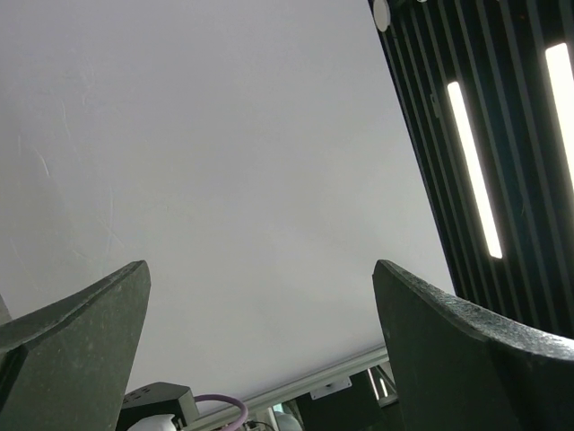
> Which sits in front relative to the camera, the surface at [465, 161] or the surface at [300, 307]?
The surface at [300, 307]
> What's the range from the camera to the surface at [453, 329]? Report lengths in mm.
Approximately 86 millimeters
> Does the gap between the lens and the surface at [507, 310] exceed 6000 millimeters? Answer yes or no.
No
